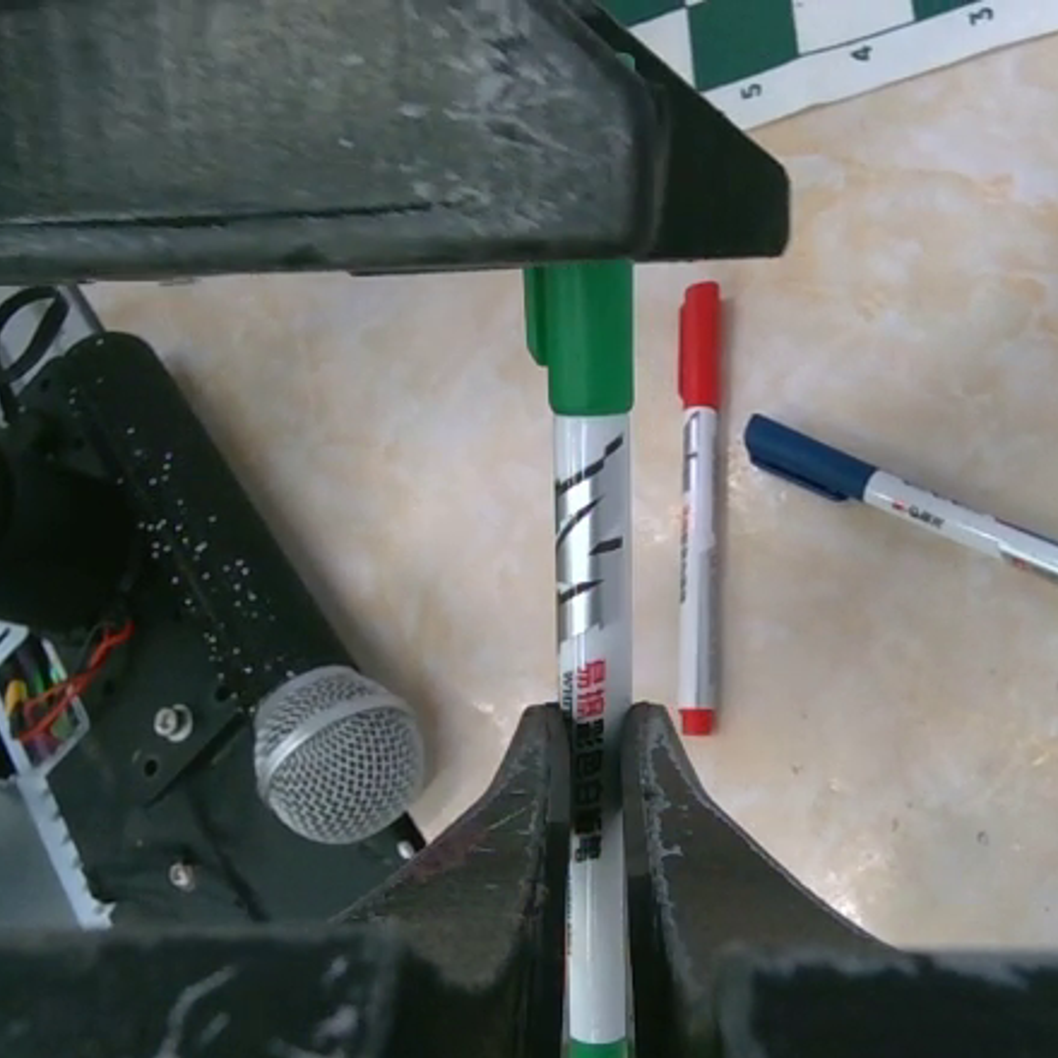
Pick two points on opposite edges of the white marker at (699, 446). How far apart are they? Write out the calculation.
Actual size ≈ 14.0 cm
Edges: (699, 284), (699, 734)
Size in the image = 734 − 284 = 450 px
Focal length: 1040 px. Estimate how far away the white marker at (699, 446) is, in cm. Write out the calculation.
Distance from the camera = focal length × actual size ÷ size in the image = 1040 × 14.0 ÷ 450 = 32.4 cm
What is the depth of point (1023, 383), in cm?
29.3
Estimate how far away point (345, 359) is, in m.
0.39
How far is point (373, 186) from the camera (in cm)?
8.2
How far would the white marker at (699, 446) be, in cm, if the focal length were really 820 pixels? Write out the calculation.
Distance from the camera = focal length × actual size ÷ size in the image = 820 × 14.0 ÷ 450 = 25.5 cm
